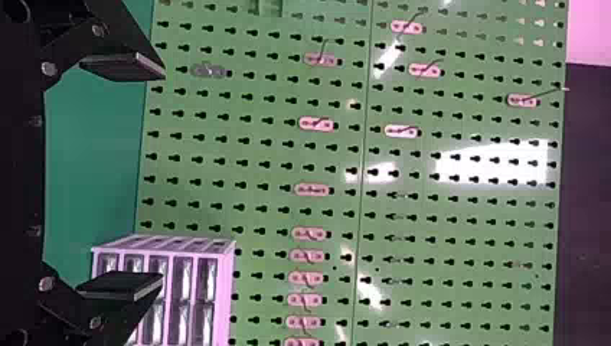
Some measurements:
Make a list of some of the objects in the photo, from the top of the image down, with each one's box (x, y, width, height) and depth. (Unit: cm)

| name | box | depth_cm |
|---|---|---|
| green pegboard | [137, 0, 429, 346] | 73.2 |
| pink pegboard hook | [391, 20, 33, 15] | 72.5 |
| pink pegboard hook | [304, 53, 35, 15] | 70.6 |
| pink pegboard hook | [408, 59, 34, 20] | 72.6 |
| pink pegboard hook | [507, 94, 33, 14] | 73.8 |
| pink pegboard hook | [298, 117, 36, 16] | 70.4 |
| pink pegboard hook | [385, 124, 34, 14] | 71.5 |
| pink pegboard hook | [294, 183, 36, 13] | 69.9 |
| pink pegboard hook | [291, 226, 35, 15] | 69.3 |
| pink pegboard hook | [290, 248, 36, 16] | 69.3 |
| pink pegboard hook | [288, 271, 36, 17] | 69.1 |
| pink pegboard hook | [287, 293, 36, 16] | 68.9 |
| pink pegboard hook | [285, 316, 38, 14] | 69.1 |

